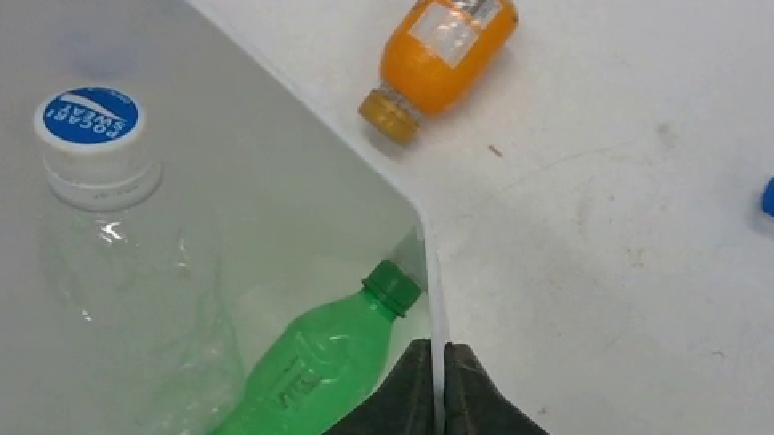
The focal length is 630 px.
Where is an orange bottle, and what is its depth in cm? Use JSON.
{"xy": [463, 18], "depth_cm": 39.8}
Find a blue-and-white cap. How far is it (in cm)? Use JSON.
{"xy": [90, 143], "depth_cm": 16.8}
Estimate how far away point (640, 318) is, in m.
0.44
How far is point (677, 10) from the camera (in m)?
0.49
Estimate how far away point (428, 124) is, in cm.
45.5
